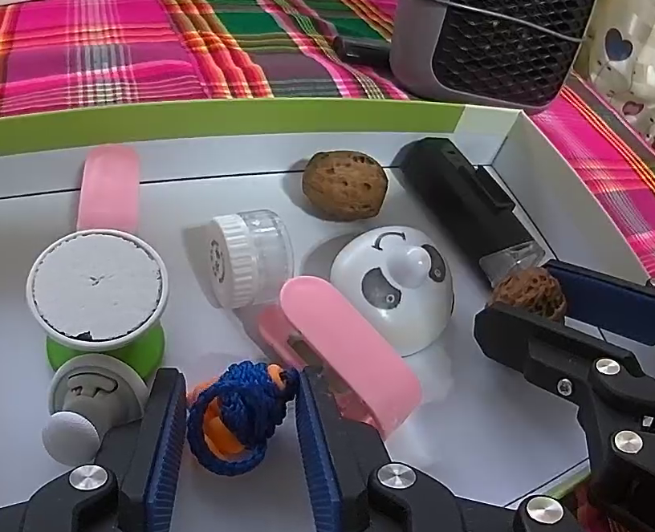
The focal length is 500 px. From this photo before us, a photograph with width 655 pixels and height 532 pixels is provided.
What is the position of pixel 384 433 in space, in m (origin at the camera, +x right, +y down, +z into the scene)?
(0.015, 0.042, 0.119)

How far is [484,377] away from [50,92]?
0.216 meters

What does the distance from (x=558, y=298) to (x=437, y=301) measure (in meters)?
0.044

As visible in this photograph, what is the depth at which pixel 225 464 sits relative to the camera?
0.109 metres

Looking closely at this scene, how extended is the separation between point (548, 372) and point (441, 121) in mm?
117

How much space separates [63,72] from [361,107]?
0.481 feet

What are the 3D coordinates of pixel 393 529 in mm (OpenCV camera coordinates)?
(12, 43, 73)

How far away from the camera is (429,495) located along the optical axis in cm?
7.7

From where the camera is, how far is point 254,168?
0.180 m

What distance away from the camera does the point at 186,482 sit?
0.112 m

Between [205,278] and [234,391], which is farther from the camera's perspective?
[205,278]

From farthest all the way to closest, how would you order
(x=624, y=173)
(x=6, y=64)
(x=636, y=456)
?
1. (x=624, y=173)
2. (x=6, y=64)
3. (x=636, y=456)

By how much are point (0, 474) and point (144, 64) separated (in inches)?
7.89

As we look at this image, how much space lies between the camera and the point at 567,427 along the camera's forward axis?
153 millimetres

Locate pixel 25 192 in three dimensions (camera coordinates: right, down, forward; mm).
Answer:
(-103, -25, 145)

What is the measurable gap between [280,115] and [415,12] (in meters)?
0.112

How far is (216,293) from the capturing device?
0.144 metres

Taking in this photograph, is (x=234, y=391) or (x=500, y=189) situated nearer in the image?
(x=234, y=391)

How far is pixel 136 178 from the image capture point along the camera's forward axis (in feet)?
0.456

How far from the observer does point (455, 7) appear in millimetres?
213

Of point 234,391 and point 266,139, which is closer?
point 234,391

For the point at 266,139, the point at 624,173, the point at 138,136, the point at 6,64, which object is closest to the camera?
the point at 138,136

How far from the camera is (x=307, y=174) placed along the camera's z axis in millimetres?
170
